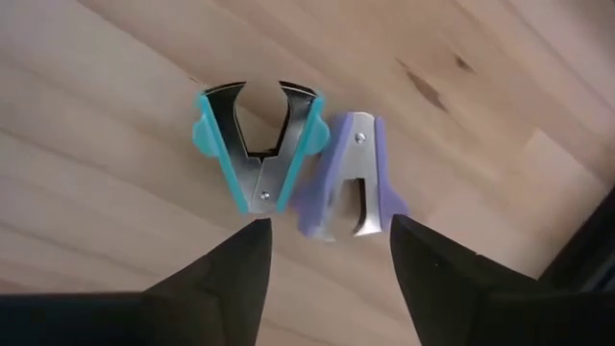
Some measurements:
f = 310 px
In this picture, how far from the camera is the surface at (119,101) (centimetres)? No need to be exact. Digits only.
12

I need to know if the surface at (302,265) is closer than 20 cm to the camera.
yes

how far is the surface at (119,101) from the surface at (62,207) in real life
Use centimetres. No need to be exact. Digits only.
5

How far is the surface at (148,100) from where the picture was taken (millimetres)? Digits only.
122

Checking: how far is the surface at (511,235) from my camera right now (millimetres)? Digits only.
175

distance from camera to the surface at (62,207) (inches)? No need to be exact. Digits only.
5

